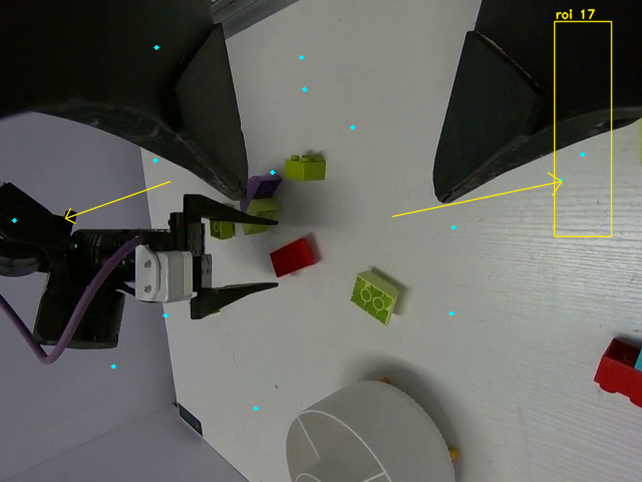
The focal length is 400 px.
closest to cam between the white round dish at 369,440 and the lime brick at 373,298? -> The white round dish
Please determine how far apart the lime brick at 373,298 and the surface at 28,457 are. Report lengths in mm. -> Approximately 785 millimeters
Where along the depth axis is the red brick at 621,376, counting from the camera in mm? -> Approximately 235 millimeters
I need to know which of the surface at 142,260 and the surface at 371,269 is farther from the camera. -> The surface at 371,269
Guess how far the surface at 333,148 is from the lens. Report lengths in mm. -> Approximately 412 millimeters
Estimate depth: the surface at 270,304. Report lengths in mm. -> Approximately 540 millimeters
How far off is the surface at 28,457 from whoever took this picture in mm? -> Approximately 731 millimeters
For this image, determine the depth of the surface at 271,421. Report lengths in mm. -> Approximately 588 millimeters
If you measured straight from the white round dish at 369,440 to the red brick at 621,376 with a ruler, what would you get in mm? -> Approximately 181 millimeters
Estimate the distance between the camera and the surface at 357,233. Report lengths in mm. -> Approximately 407 millimeters
